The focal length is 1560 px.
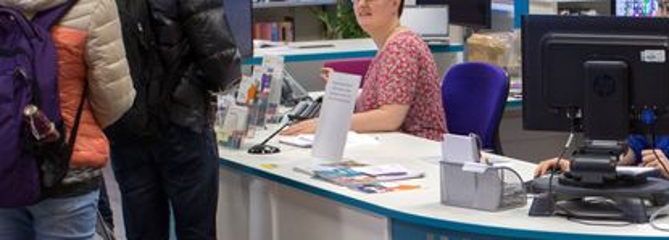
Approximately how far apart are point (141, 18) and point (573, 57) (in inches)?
46.6

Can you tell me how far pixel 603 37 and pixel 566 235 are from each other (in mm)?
489

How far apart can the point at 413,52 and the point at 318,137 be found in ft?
1.58

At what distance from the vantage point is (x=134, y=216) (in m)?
4.33

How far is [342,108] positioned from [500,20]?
17.3ft

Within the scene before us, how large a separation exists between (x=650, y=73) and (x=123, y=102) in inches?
49.7

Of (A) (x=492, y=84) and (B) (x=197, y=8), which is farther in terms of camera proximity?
(A) (x=492, y=84)

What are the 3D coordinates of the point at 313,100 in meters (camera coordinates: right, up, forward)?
(-0.07, 0.07, 5.34)

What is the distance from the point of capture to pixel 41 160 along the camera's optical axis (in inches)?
144

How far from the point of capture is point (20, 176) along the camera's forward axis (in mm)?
3613

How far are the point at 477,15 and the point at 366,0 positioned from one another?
97.6 inches

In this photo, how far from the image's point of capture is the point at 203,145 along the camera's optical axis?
4273 millimetres

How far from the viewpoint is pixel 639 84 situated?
11.7 ft

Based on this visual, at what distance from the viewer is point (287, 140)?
489 cm

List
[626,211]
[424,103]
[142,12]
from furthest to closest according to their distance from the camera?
[424,103] > [142,12] > [626,211]

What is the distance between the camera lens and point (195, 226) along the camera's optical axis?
4.35 metres

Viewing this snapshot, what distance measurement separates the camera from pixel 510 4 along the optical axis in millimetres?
9519

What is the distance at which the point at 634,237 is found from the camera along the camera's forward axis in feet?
11.1

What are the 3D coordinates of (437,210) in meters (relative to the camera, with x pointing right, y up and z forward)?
(0.25, -0.22, 3.74)

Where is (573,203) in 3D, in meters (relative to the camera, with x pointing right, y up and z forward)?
(0.56, -0.20, 3.61)

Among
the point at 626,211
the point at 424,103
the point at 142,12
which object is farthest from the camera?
the point at 424,103

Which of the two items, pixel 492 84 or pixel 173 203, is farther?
pixel 492 84

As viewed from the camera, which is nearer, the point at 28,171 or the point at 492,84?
the point at 28,171
